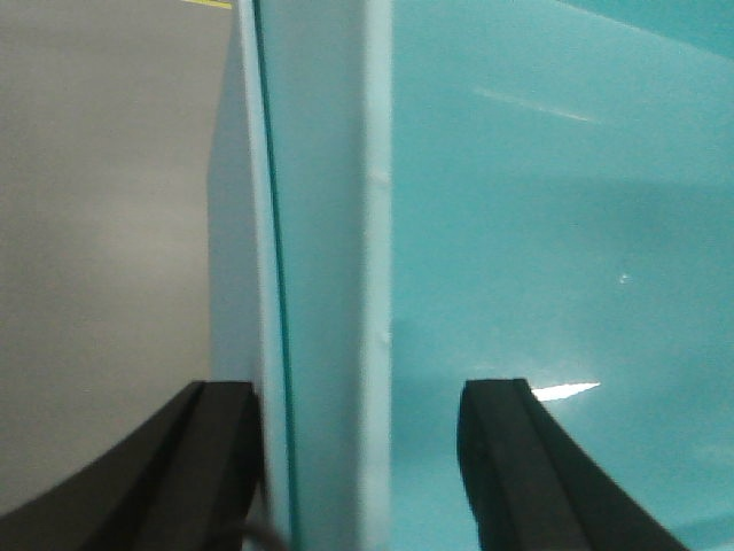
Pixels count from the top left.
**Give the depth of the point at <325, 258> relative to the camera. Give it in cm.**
9.1 cm

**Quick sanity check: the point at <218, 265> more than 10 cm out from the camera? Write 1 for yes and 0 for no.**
1

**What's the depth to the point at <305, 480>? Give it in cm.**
9.5 cm

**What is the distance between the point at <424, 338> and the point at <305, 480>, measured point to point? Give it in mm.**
117 mm

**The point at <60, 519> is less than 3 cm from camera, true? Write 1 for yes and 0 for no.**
0

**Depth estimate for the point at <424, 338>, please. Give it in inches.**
8.1 in

